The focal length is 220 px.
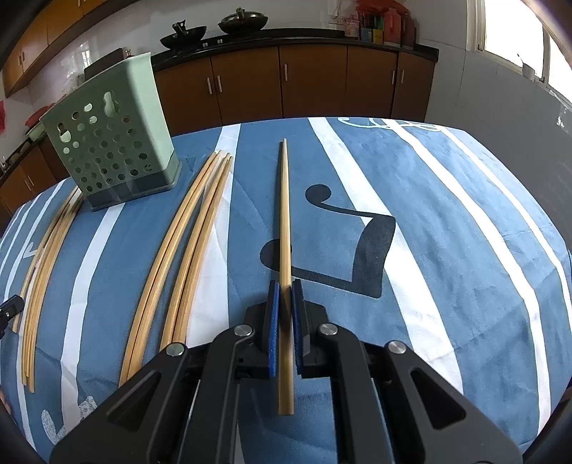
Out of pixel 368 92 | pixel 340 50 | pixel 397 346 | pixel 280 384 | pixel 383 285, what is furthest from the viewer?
pixel 368 92

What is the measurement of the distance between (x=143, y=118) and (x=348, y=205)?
202 mm

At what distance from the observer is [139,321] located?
0.116 metres

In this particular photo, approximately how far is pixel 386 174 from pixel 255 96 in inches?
48.51

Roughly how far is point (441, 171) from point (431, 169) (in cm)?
1.8

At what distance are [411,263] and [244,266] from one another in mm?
120

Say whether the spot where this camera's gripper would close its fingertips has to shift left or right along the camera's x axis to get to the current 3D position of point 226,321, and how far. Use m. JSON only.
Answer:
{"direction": "left", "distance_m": 0.037}

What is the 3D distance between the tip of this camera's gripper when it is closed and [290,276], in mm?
12

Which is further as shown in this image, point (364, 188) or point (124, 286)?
point (364, 188)

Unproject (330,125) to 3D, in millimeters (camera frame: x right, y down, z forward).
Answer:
(68, -161, 301)

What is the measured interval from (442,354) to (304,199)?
163 mm

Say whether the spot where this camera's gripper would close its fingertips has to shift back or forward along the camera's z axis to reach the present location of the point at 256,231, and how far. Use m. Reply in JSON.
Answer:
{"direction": "forward", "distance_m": 0.040}

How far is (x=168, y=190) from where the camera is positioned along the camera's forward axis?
0.212 metres

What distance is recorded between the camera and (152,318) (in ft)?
0.396

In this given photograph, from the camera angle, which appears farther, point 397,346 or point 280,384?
point 280,384

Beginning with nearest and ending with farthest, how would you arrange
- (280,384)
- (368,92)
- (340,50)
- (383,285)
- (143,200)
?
(280,384) → (383,285) → (143,200) → (340,50) → (368,92)

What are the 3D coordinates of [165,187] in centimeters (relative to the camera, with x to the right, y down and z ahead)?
(-13.0, -4.8, 21.0)

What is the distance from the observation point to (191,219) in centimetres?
18.1

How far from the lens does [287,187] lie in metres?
0.193

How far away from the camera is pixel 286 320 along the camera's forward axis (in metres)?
0.114

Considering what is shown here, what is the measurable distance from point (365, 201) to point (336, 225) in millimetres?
42

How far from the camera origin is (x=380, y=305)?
124 millimetres

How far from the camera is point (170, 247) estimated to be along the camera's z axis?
15.5 cm

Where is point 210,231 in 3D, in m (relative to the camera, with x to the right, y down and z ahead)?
(-0.060, 0.000, 0.169)

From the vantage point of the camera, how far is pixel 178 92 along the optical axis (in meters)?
0.997

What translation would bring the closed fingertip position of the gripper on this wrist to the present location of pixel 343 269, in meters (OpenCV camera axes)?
(0.038, -0.011, 0.014)

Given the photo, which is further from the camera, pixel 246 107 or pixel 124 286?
pixel 246 107
